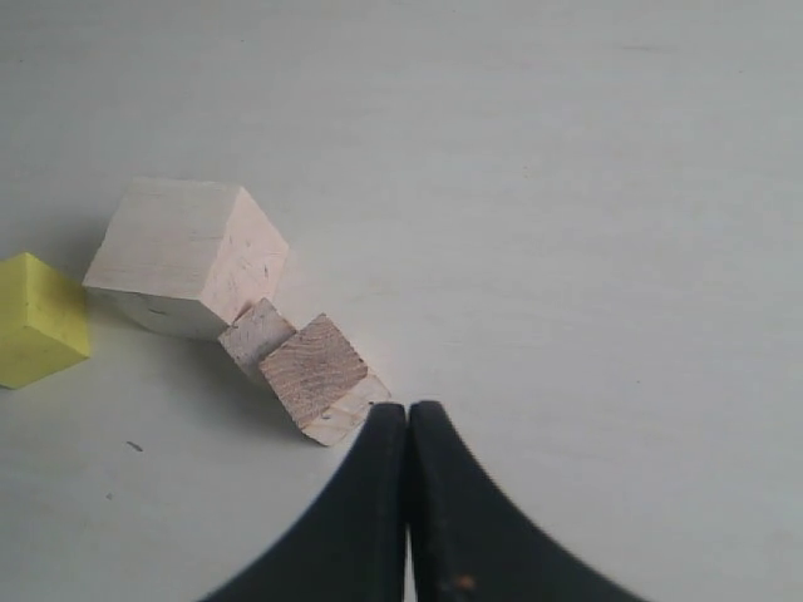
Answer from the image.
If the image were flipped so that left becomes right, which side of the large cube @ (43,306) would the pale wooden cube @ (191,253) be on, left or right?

left

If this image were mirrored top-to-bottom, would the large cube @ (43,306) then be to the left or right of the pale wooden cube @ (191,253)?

left

